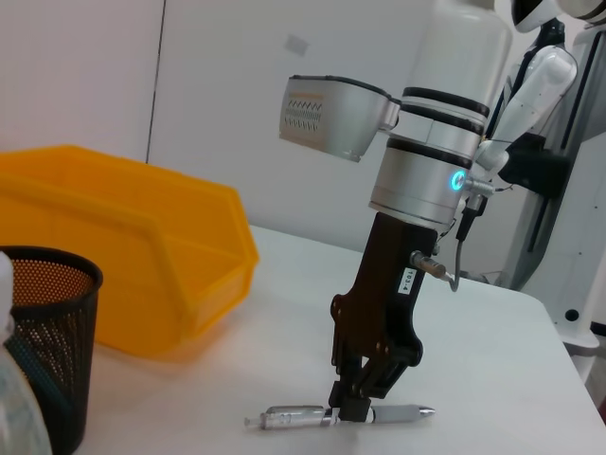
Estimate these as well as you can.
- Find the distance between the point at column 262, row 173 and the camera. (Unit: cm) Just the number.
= 86.9
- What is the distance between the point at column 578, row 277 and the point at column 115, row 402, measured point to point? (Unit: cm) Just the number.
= 184.5
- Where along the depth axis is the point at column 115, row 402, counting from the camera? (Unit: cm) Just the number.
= 39.5
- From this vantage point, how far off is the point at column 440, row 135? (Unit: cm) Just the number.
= 34.4
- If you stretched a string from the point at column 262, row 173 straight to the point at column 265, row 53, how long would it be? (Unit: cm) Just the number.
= 17.3
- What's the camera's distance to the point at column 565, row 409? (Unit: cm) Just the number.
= 50.3
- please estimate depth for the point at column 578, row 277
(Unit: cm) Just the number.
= 191.4
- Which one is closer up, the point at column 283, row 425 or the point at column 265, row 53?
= point at column 283, row 425
